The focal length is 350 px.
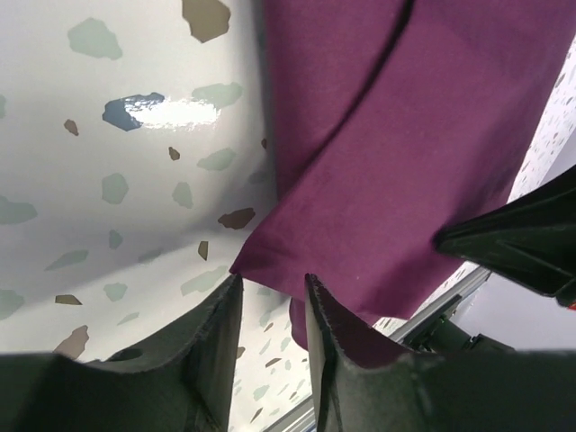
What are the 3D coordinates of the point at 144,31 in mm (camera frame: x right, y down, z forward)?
(-44, -55, 102)

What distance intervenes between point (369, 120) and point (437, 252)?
138mm

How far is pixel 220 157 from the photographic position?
0.144 metres

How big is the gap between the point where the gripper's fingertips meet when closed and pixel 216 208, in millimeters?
41

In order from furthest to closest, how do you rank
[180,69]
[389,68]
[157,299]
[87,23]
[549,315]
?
[549,315] > [157,299] > [389,68] > [180,69] > [87,23]

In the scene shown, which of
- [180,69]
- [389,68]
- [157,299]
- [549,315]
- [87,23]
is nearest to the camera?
[87,23]

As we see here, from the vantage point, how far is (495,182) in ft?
0.856

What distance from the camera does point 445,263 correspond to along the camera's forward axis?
26.1 cm

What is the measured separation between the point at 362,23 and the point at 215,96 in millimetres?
58

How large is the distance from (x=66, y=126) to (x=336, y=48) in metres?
0.089

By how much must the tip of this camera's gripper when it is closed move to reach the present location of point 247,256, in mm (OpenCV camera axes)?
(-12, -8, 7)

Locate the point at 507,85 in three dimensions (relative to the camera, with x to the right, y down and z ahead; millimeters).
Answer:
(116, -73, 189)

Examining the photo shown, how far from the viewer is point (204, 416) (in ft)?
0.245

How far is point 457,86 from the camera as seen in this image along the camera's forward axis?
16.4 centimetres

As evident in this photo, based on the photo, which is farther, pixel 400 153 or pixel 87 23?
pixel 400 153

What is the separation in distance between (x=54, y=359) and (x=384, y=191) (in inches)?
6.25

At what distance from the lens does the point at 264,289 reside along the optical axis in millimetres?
220

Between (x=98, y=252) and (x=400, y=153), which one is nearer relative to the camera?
(x=98, y=252)

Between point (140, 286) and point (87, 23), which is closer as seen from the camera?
point (87, 23)

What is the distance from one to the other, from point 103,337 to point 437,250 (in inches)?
8.13

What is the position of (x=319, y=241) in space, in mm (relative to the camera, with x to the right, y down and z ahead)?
(13, 11, 169)

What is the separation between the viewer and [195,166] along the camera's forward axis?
0.138m

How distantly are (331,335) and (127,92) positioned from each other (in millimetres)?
93

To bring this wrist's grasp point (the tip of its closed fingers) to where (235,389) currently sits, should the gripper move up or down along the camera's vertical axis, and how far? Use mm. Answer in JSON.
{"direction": "down", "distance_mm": 105}

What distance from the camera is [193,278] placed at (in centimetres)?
17.1

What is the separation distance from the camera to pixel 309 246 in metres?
0.167

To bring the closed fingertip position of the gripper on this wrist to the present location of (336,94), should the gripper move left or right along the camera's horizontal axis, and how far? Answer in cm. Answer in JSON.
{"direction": "right", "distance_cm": 2.4}
